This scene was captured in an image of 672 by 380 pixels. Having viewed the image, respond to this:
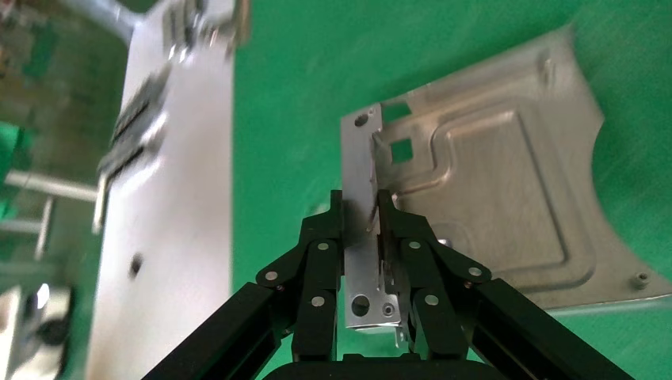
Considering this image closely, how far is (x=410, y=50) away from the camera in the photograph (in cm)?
22.0

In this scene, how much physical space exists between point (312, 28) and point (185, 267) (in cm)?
36.6

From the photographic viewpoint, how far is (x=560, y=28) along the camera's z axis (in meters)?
0.17

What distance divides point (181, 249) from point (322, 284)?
0.45m

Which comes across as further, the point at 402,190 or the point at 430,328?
the point at 402,190

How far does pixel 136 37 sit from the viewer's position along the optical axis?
29.47 inches

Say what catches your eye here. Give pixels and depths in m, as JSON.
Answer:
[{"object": "bracket", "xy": [491, 198], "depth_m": 0.169}]

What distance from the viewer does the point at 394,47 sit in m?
0.23

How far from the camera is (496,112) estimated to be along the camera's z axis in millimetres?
177

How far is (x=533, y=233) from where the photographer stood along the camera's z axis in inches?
6.10

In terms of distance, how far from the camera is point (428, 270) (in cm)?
10.7

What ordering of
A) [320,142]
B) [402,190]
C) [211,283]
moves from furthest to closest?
1. [211,283]
2. [320,142]
3. [402,190]

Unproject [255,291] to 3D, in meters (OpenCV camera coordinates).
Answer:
(-0.024, 0.029, 0.101)

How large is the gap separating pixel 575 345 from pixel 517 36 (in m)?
0.17

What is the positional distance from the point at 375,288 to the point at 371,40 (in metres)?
0.18

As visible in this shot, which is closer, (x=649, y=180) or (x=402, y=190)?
(x=649, y=180)

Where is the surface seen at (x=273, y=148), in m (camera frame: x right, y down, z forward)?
(-0.049, -0.035, 0.265)

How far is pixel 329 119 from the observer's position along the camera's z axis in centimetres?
24.2
